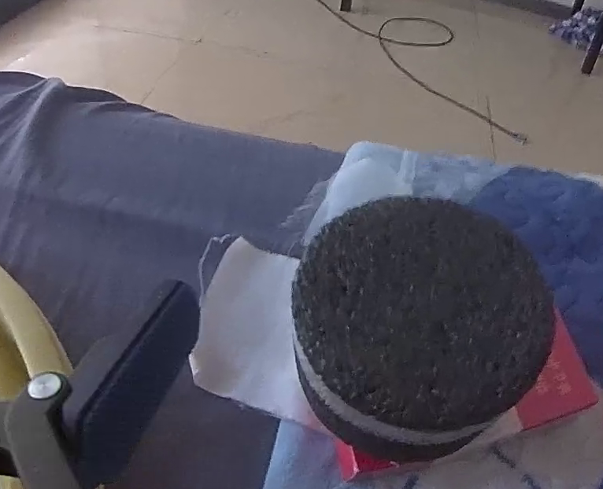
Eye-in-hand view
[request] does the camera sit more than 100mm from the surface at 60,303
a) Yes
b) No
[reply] a) Yes
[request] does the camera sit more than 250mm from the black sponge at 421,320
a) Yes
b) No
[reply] b) No
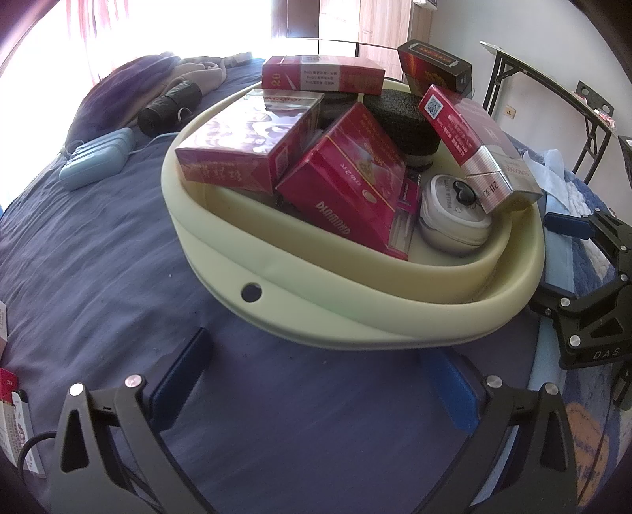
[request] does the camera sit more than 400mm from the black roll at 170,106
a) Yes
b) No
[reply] b) No
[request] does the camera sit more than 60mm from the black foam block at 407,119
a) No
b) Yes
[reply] b) Yes
